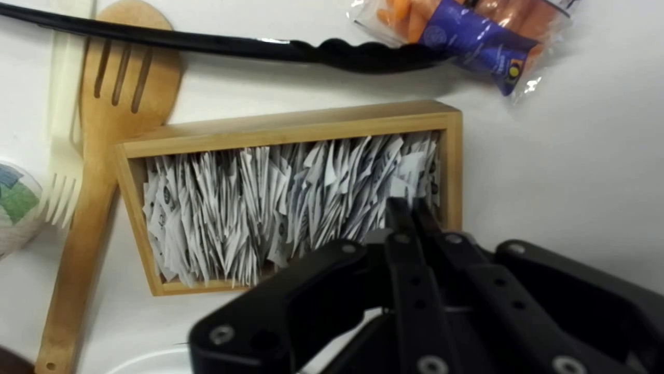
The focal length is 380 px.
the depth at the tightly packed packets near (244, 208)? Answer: About 18.9 cm.
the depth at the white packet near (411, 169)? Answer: About 19.9 cm.
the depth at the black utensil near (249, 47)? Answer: About 20.3 cm.
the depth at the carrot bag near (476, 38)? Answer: About 19.7 cm.
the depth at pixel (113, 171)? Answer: About 24.8 cm.
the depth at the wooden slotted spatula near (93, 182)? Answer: About 25.1 cm.
